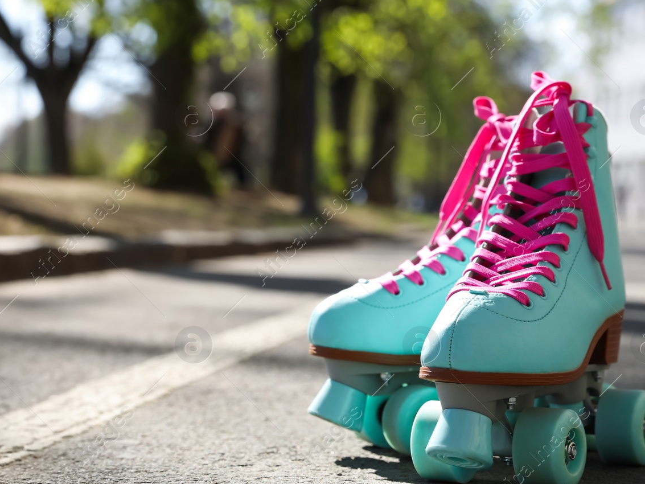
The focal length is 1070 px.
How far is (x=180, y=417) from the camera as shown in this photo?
11.1ft

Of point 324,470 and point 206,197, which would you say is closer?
point 324,470

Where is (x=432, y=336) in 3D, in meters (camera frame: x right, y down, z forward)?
(0.24, 0.21, 2.37)

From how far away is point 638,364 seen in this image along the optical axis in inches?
190

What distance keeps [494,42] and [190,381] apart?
25434 millimetres

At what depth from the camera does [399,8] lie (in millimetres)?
22492

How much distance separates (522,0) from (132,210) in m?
14.9

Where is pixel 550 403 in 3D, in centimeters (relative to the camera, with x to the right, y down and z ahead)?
(59, 42, 276)

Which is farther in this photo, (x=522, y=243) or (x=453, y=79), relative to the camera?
(x=453, y=79)

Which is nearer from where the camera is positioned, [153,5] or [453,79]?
[153,5]

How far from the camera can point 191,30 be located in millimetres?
18373

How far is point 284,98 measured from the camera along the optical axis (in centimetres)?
2345

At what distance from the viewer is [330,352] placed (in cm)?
271

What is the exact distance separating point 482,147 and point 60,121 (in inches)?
1148

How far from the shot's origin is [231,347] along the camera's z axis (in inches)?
202

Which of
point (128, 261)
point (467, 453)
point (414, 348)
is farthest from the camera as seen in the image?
point (128, 261)

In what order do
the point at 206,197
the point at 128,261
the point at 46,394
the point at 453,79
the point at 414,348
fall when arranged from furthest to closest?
the point at 453,79, the point at 206,197, the point at 128,261, the point at 46,394, the point at 414,348

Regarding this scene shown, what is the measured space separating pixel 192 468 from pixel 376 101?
2911cm

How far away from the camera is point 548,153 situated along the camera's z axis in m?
2.83

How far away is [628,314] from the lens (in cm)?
692

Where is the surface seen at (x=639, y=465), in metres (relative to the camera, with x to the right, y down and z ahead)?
(0.83, 0.58, 2.79)

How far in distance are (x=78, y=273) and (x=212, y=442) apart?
22.4 feet

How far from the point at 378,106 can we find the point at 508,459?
28994 millimetres
